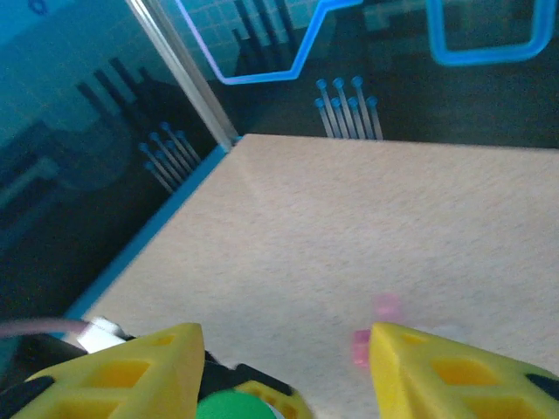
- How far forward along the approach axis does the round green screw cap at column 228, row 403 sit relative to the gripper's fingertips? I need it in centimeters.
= 1.5
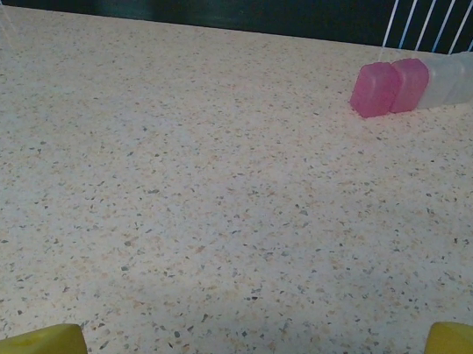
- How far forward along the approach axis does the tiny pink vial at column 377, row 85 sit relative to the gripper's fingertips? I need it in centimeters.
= 22.5
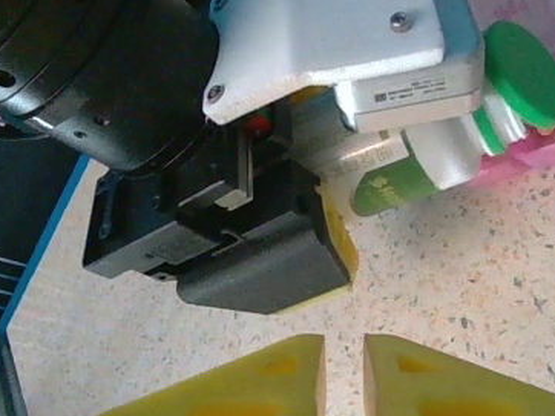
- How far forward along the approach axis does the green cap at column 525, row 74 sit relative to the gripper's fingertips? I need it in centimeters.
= 10.8
